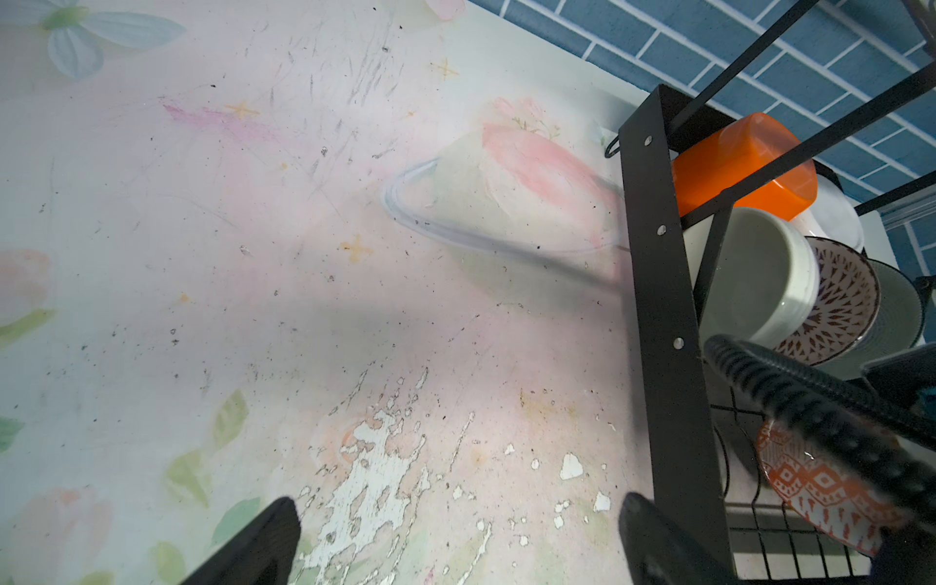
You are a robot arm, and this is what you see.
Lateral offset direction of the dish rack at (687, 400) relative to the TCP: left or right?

Right.

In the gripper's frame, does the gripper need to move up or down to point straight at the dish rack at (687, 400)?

Down.

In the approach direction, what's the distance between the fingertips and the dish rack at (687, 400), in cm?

12.0 cm.

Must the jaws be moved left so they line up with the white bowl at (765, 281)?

No.

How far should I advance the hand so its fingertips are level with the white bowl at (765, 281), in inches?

5.8 in.

